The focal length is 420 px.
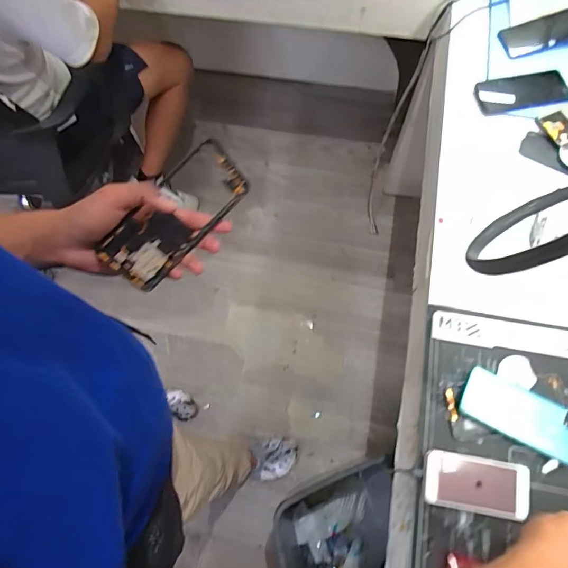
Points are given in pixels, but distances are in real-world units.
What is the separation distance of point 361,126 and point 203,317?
100.5cm

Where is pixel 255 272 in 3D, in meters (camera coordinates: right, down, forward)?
(-0.106, -0.044, 1.537)

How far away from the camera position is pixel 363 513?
1076mm

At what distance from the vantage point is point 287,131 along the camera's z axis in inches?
67.88

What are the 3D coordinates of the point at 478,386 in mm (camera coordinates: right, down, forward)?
(286, 150, 616)

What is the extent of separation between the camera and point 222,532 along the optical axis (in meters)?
1.263

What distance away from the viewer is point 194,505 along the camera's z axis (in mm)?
680

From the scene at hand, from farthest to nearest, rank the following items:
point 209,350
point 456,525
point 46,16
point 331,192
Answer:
point 331,192 → point 209,350 → point 46,16 → point 456,525

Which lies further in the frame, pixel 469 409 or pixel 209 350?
pixel 209 350

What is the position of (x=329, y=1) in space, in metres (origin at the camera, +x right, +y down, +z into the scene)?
(0.104, -0.650, 0.965)

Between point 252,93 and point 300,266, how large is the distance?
0.778 metres

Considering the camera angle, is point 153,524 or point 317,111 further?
point 317,111

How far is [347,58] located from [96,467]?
5.777ft

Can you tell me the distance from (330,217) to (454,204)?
882 millimetres

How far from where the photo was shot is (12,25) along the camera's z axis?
0.751 m

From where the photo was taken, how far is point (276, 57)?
170.1 cm

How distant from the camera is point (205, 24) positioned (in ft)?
5.212

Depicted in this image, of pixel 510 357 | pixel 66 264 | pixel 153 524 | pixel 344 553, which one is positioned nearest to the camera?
pixel 66 264

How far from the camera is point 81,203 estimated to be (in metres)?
0.399

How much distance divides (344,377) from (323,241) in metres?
0.508

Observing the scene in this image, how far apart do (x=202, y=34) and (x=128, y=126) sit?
71.6 centimetres

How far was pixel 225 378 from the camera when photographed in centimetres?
140.6

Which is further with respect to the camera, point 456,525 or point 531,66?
point 531,66
